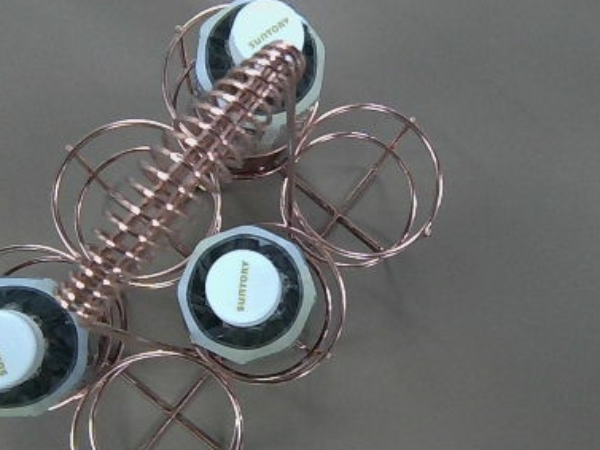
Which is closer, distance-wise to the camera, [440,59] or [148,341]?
[148,341]

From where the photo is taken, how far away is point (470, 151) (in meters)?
0.520

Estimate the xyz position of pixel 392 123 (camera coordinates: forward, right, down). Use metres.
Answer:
(0.523, 0.065, -0.072)

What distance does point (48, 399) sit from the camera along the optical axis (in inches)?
13.91

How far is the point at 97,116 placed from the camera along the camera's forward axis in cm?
52.4

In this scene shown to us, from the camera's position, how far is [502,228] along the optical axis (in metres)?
0.513

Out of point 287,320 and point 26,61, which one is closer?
point 287,320

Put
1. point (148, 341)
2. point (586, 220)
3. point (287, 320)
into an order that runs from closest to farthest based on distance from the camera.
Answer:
point (287, 320), point (148, 341), point (586, 220)

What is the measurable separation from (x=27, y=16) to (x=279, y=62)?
0.263 metres

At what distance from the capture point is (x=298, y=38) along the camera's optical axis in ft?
1.191

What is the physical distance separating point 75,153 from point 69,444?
0.198 metres

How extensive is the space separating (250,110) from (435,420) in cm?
26.2

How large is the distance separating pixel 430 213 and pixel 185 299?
22.2cm

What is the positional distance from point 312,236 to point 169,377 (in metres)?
0.137

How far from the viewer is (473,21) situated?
0.531 metres

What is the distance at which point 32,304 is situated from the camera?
13.51 inches

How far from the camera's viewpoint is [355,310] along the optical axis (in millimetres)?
507

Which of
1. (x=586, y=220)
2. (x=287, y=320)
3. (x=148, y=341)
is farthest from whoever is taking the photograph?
(x=586, y=220)

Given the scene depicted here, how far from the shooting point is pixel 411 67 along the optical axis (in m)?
0.527

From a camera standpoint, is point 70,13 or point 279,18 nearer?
point 279,18

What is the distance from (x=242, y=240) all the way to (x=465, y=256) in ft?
0.702

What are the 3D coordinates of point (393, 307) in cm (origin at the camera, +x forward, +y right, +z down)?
(50.7, 6.5, 5.7)

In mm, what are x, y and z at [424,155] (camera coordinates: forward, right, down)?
(520, 87, -49)
